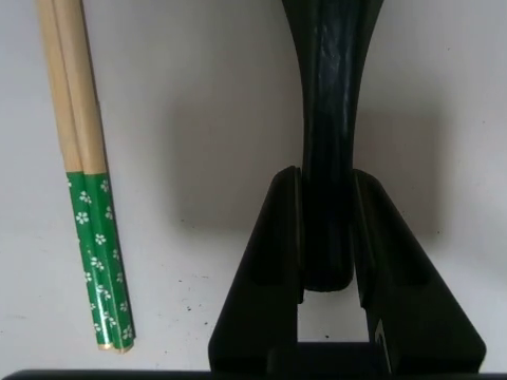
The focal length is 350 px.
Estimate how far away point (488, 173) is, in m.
0.124
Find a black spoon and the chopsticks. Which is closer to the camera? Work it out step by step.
Black spoon: at (326, 137), depth ≈ 10.4 cm
Chopsticks: at (83, 181), depth ≈ 12.4 cm
Comparison: 10.4 < 12.4
Answer: black spoon
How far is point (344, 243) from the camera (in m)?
0.112
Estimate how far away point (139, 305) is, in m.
0.139
